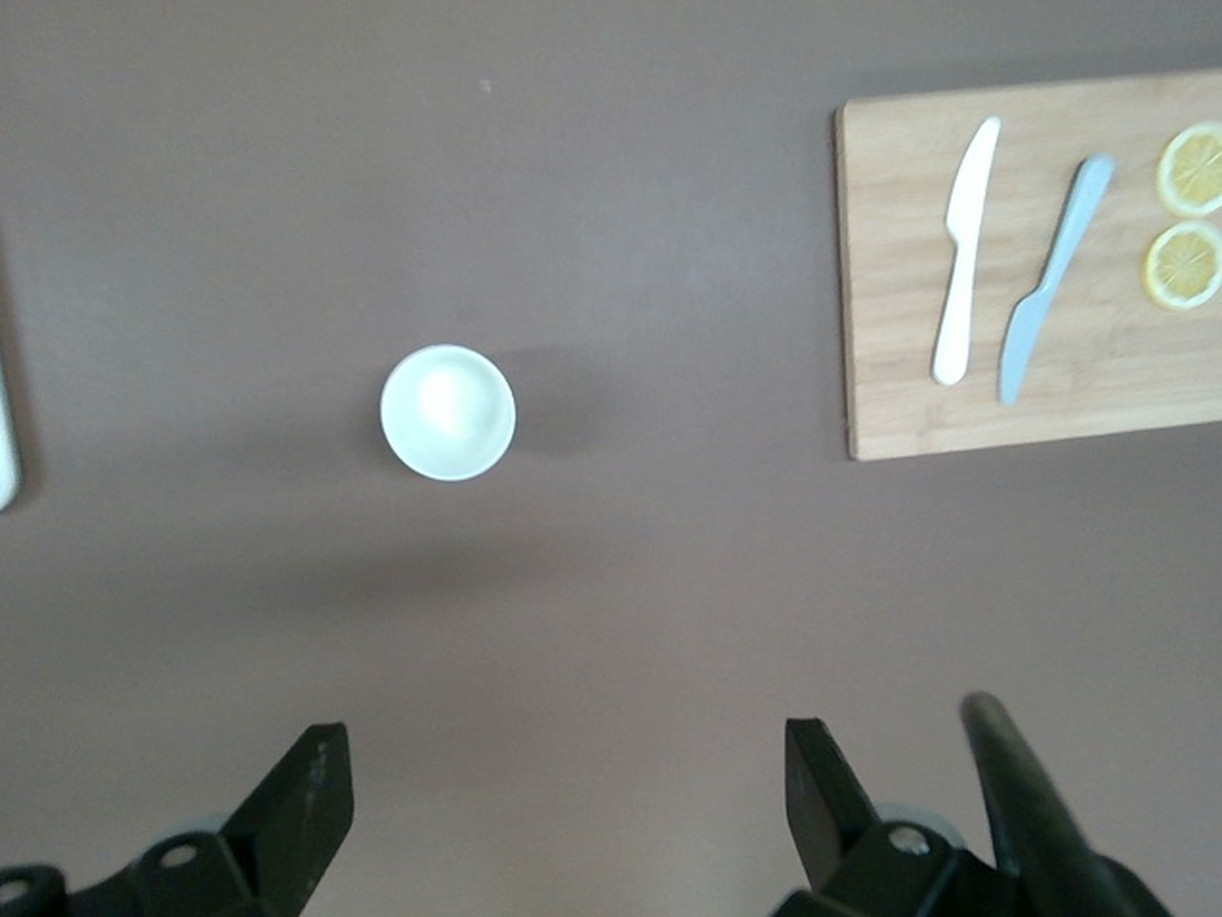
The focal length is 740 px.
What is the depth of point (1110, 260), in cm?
50.5
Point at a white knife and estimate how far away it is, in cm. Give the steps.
Position in the image: (965, 214)
Edge pixels: (944, 384), (979, 129)
Apparent span = sqrt((979 - 944)**2 + (384 - 129)**2) = 257 px
Real span ~ 16.8 cm
Distance from the camera = focal length * real span / apparent span = 740 * 16.8 / 257 = 48.4 cm
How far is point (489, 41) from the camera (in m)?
0.462
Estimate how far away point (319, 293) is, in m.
0.482
